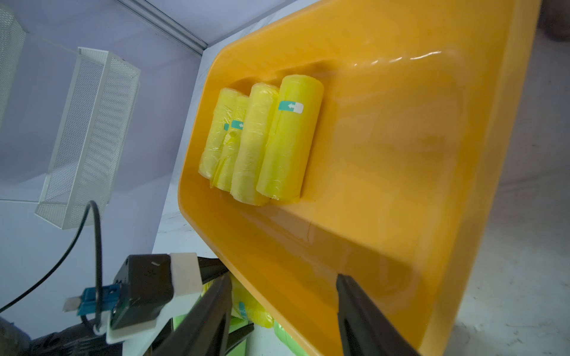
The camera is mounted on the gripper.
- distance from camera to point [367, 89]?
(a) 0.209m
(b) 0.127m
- a
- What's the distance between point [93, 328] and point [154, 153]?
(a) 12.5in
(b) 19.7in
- b
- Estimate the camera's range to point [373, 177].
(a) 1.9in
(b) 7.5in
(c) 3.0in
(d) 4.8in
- b
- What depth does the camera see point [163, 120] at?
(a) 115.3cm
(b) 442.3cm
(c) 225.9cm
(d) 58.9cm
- d
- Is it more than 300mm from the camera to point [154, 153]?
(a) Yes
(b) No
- a
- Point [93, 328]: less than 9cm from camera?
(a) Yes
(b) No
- b
